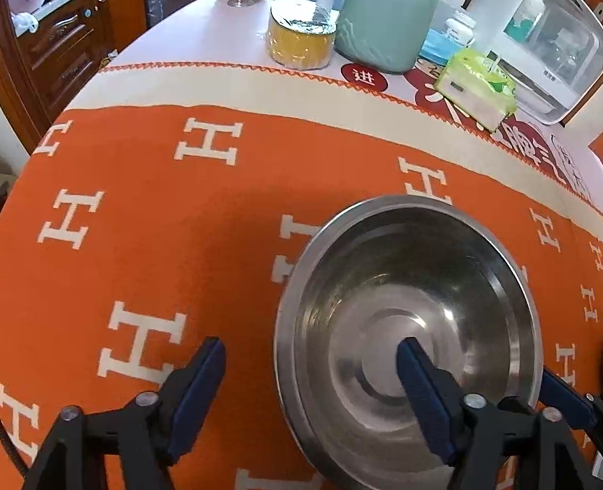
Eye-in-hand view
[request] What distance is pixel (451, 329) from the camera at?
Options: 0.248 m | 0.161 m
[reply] 0.161 m
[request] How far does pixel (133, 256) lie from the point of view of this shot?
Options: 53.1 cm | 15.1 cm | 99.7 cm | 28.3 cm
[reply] 15.1 cm
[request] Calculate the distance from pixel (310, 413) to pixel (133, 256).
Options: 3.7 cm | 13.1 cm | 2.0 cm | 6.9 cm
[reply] 13.1 cm
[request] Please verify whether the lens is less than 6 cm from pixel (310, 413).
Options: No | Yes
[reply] No
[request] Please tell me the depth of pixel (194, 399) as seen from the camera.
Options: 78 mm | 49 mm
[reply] 78 mm
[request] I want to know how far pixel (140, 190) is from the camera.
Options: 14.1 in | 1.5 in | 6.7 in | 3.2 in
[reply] 6.7 in
